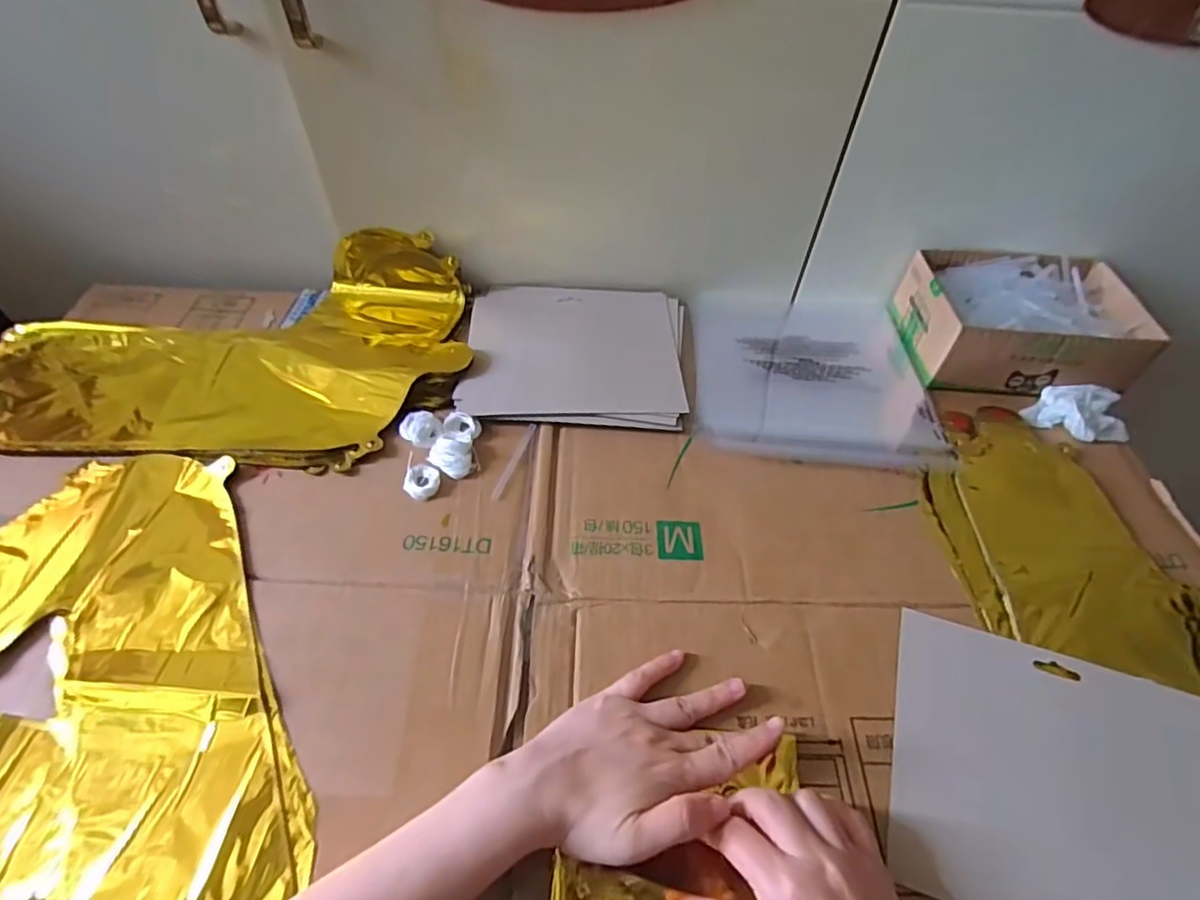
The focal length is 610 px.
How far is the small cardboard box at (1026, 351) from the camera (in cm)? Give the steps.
Edge pixels: (892, 316), (1169, 335)
Physical size ~ 25.8 cm
Apparent size = sqrt((1169 - 892)**2 + (335 - 316)**2) = 278 px
Distance from the camera = focal length * physical size / apparent size = 610 * 25.8 / 278 = 56.6 cm
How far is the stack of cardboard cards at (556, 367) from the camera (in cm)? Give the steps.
Edge pixels: (454, 388), (688, 403)
Physical size ~ 21.5 cm
Apparent size = sqrt((688 - 454)**2 + (403 - 388)**2) = 234 px
Distance from the camera = focal length * physical size / apparent size = 610 * 21.5 / 234 = 56.0 cm
